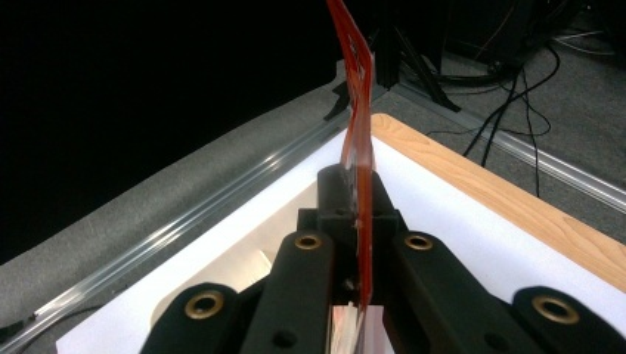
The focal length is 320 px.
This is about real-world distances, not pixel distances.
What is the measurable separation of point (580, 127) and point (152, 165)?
164.6 cm

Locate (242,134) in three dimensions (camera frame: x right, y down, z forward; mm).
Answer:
(-332, -199, 1538)

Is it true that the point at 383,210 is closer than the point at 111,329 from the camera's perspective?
Yes

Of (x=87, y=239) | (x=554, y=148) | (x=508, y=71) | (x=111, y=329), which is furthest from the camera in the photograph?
(x=508, y=71)

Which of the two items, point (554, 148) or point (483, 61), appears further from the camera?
point (483, 61)

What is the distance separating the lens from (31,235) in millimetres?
1110

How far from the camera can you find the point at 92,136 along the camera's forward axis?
1018 mm

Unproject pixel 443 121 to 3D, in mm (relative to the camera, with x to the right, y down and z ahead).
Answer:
(564, -236, 1374)

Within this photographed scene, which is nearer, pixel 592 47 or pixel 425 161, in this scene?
pixel 425 161

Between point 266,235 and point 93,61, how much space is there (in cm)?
87.4

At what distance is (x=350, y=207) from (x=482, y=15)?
1582 mm

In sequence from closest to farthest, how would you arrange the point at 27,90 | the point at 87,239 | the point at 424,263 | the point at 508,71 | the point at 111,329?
the point at 424,263 → the point at 111,329 → the point at 27,90 → the point at 87,239 → the point at 508,71

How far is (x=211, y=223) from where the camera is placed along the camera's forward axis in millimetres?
1250

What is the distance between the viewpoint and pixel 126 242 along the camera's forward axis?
4.149 feet

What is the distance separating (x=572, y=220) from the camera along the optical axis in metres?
0.390

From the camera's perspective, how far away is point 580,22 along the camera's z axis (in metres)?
1.610

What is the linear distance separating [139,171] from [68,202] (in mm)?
247

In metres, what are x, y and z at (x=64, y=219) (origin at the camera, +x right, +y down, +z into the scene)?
(-0.895, 0.154, 1.149)

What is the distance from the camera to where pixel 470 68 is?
1533 mm

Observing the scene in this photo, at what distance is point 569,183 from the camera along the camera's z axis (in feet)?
3.558

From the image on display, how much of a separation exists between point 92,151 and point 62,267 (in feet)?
1.788

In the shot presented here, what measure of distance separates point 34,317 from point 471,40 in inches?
80.51

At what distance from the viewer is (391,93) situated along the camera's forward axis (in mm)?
1552
